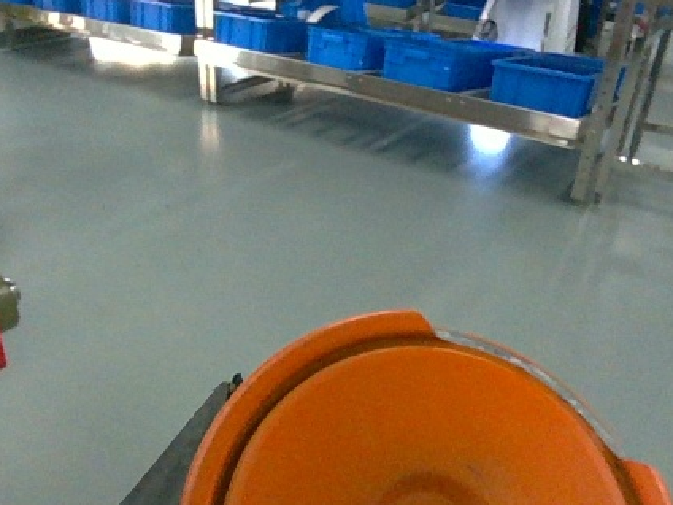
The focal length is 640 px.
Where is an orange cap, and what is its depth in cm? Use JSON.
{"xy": [430, 488], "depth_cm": 6.7}
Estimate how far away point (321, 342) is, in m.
0.072
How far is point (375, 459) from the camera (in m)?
0.068
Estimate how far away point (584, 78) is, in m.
2.237
